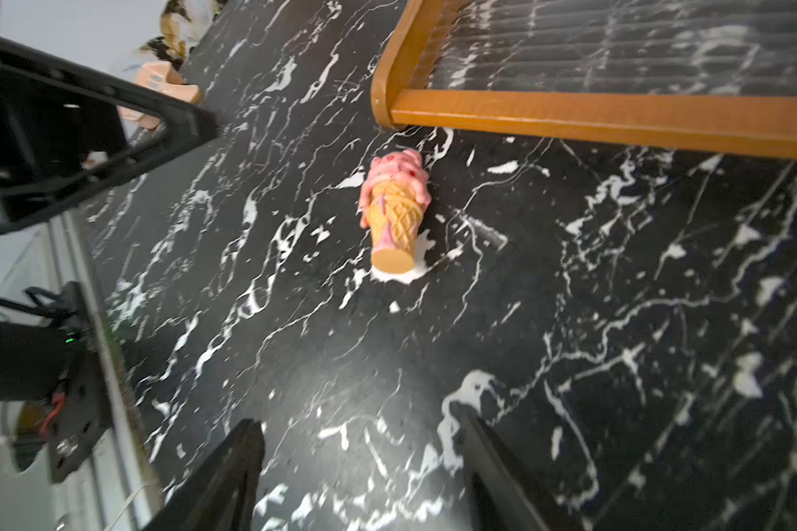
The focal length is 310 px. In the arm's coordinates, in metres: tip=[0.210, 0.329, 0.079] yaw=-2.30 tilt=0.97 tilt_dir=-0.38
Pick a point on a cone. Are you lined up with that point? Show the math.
Cone: pixel (395, 215)
Spot straight below the gripper: (426, 424)
Error right in the image ≈ 0.000 m
Error up in the image ≈ 0.090 m
Image right, in the arm's axes = (cos(yaw), sin(yaw)) = (cos(-2.30), sin(-2.30)) = (-0.666, -0.746)
Image up, in the arm's axes = (-sin(yaw), cos(yaw)) = (0.746, -0.666)
Move = error right · image right + error up · image up = 0.000 · (-0.666, -0.746) + 0.090 · (0.746, -0.666) = (0.067, -0.060) m
Target = tip + move = (0.210, 0.329) + (0.067, -0.060) = (0.277, 0.269) m
Distance to move = √(0.067² + (-0.060)²) = 0.090 m
Lined up (within 0.02 m)? 0.090 ≥ 0.02, so no
